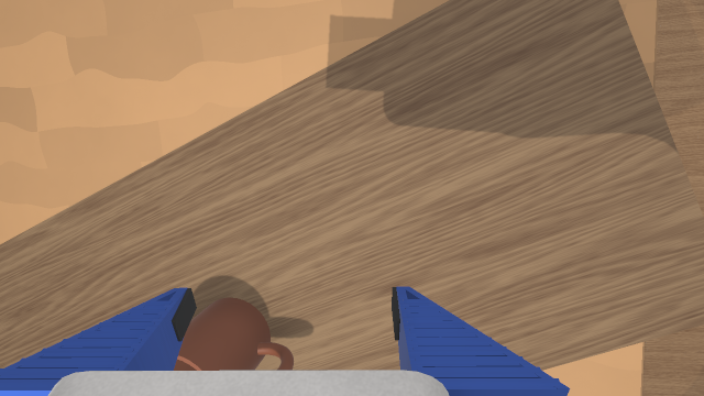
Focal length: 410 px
For this image, determine the depth of point x=429, y=237. -> approximately 31.9 cm
Does the gap between the lens and the mug at x=229, y=340 exceed 80 cm? Reply YES or NO. -> NO
What's the camera depth reading for point x=600, y=383? -> approximately 31.4 cm
Is point x=58, y=184 at a shallower depth than point x=625, y=296? Reply YES or NO. -> NO
I want to know how far point x=139, y=228 is from the camera. -> approximately 37.0 cm
Tell me the distance from the camera to point x=395, y=270. -> approximately 32.9 cm
